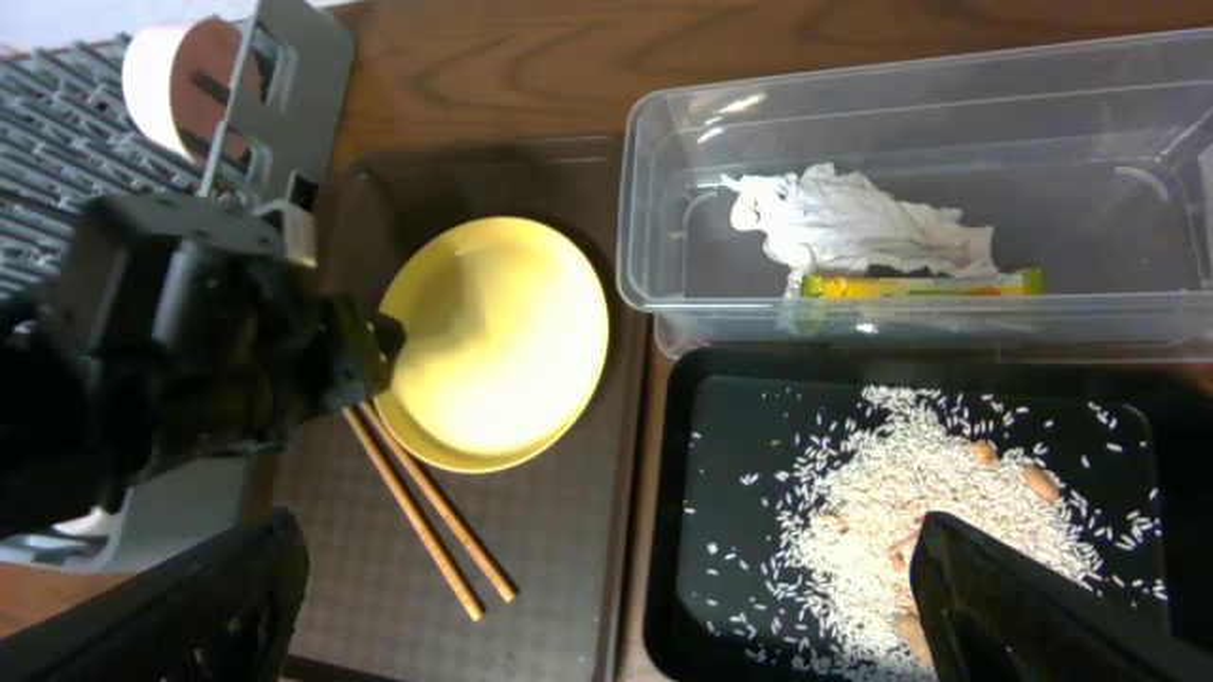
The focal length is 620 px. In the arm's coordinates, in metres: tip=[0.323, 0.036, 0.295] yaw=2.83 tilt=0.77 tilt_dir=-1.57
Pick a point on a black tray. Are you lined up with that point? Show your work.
Black tray: pixel (717, 408)
Spot straight below the gripper: (746, 537)
Gap right in the image ≈ -0.014 m
Gap up in the image ≈ 0.079 m
Image right, in the arm's axes = (cos(yaw), sin(yaw)) = (cos(2.83), sin(2.83)) = (-0.952, 0.307)
Image up, in the arm's axes = (-sin(yaw), cos(yaw)) = (-0.307, -0.952)
Move = gap right × image right + gap up × image up = -0.014 × (-0.952, 0.307) + 0.079 × (-0.307, -0.952) = (-0.011, -0.080) m
Target = tip + move = (0.323, 0.036) + (-0.011, -0.080) = (0.312, -0.044) m
Length of the move = √((-0.011)² + (-0.080)²) = 0.081 m
Lined up (within 0.02 m)? 0.081 ≥ 0.02, so no
